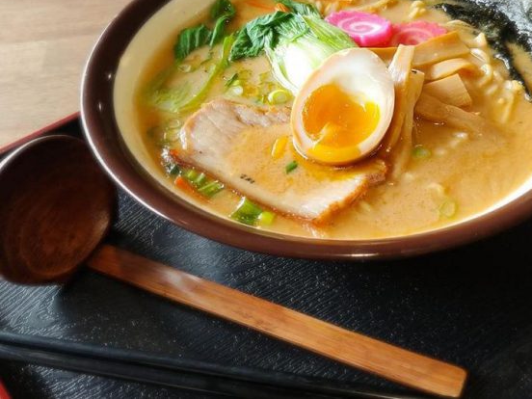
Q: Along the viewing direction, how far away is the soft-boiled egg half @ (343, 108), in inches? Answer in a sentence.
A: The distance from the camera to the soft-boiled egg half @ (343, 108) is 16.0 inches.
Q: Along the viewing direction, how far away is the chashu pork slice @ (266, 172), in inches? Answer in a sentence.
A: The distance from the camera to the chashu pork slice @ (266, 172) is 15.7 inches.
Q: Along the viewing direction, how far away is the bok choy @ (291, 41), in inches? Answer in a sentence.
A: The distance from the camera to the bok choy @ (291, 41) is 17.8 inches.
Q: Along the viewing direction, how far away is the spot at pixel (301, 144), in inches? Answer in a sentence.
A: The distance from the camera to the spot at pixel (301, 144) is 15.7 inches.
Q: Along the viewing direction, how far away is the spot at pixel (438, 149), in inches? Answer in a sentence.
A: The distance from the camera to the spot at pixel (438, 149) is 16.1 inches.
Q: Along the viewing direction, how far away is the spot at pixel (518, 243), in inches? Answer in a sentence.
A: The distance from the camera to the spot at pixel (518, 243) is 15.1 inches.
